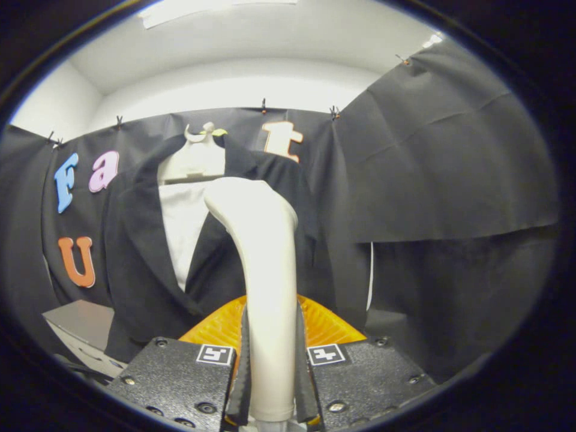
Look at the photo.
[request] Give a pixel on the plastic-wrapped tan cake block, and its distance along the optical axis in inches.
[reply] Can't see any plastic-wrapped tan cake block
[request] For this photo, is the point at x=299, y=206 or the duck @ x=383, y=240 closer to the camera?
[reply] Duck not visible
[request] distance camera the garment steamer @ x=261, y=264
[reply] 4 in
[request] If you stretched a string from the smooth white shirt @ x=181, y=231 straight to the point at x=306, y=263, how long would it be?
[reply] 8 in
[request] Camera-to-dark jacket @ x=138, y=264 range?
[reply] 8 in
